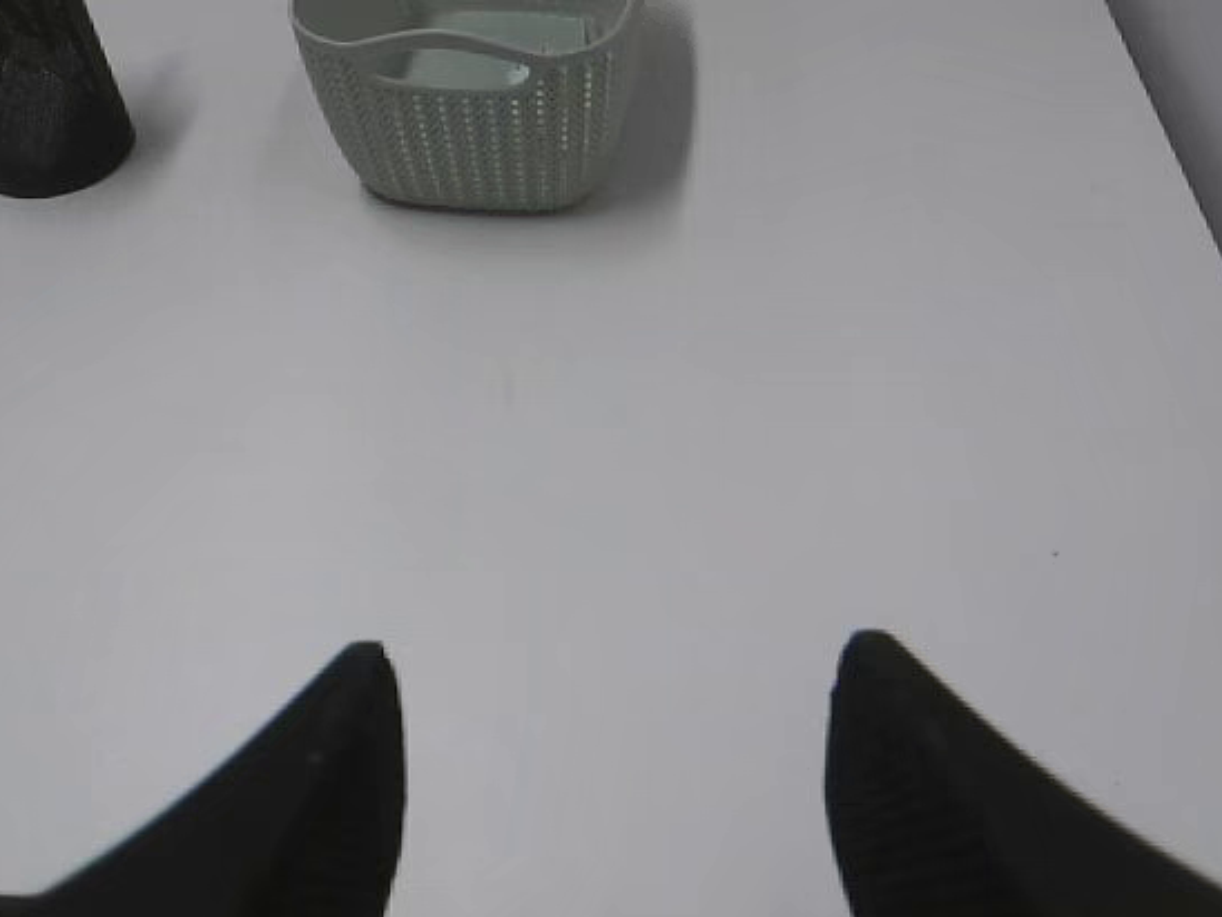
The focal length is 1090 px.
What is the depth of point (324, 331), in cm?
46.6
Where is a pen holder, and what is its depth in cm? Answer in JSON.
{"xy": [14, 92], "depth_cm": 48.6}
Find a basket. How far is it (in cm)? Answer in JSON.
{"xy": [473, 114], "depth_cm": 46.4}
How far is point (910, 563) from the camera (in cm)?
39.6
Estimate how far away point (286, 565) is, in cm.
39.3
